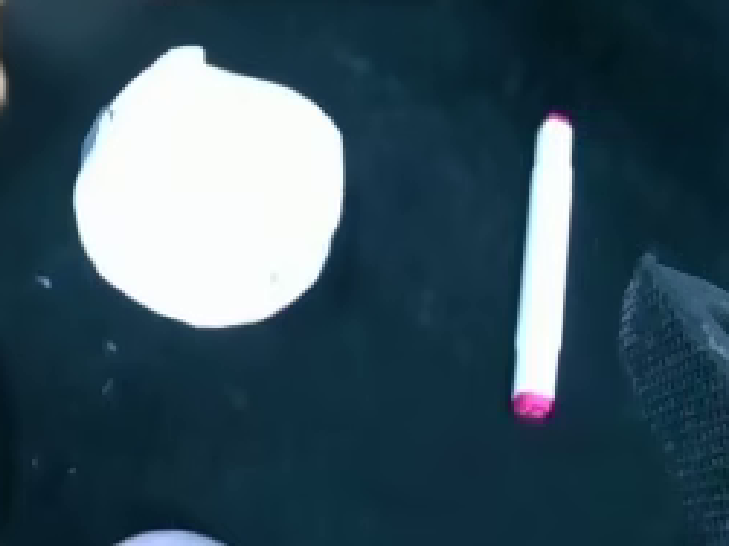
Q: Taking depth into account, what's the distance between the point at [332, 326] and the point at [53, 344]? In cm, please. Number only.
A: 10.9
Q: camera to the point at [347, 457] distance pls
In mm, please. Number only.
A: 344
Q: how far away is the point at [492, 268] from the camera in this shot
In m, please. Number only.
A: 0.412
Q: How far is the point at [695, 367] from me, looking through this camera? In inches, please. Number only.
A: 4.6
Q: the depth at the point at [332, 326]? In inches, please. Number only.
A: 14.7
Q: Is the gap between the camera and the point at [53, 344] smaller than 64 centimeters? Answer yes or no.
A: Yes
